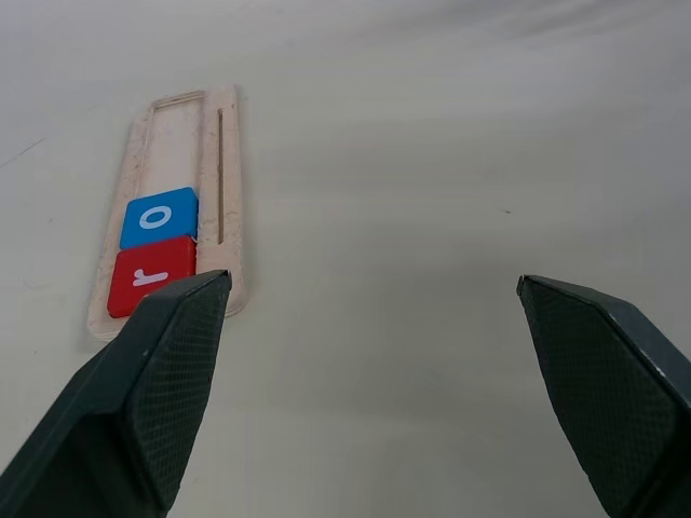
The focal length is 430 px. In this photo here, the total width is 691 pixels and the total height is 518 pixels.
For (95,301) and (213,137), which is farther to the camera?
(213,137)

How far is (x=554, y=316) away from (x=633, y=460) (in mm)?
31

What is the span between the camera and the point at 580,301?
0.078 metres

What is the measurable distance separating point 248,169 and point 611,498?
21.9 cm

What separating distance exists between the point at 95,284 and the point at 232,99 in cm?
15.2

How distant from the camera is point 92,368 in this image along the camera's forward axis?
62 millimetres

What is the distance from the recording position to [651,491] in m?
0.061

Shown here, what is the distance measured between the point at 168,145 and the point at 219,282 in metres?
0.200

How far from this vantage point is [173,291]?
0.080 meters

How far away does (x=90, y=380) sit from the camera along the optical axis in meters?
0.060

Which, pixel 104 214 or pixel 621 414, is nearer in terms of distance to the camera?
pixel 621 414

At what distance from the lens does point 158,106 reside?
293 millimetres

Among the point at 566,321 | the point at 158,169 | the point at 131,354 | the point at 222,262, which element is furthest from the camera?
the point at 158,169

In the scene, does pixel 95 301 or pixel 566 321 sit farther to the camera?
pixel 95 301

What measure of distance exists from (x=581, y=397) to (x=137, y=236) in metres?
0.187

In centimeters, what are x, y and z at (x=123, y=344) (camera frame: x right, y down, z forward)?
(-3.4, 1.3, 6.5)

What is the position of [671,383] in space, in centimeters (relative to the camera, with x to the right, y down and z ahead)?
(4.5, 1.7, 5.9)

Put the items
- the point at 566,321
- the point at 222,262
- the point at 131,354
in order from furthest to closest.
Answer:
the point at 222,262 → the point at 566,321 → the point at 131,354

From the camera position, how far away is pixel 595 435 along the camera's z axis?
7.3cm

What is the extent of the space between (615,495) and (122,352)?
80 mm

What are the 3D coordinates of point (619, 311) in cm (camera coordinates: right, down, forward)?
(4.6, 0.8, 7.2)

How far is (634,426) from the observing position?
6.4cm

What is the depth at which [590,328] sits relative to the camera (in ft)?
0.245
